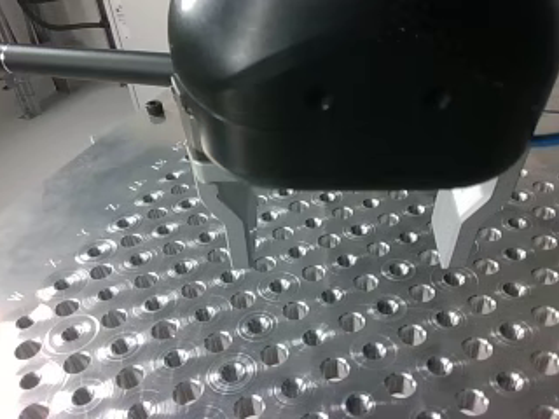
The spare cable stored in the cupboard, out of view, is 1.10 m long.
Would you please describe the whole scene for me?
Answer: A black gripper body with two light grey fingers hangs over a shiny silver surface covered in rows of round holes. Some letters are marked along the left side of the surface, and a pale floor can be seen in the upper left. Nothing appears to be held between the fingers.
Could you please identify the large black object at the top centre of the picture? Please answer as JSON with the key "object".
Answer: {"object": "body of the robot gripper"}
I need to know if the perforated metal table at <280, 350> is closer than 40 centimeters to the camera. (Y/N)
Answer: Y
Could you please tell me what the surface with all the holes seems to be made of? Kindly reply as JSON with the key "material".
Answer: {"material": "metal"}
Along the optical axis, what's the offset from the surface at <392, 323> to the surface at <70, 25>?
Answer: 193.6 centimeters
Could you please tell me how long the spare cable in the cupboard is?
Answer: The spare cable is 1.10 m long.
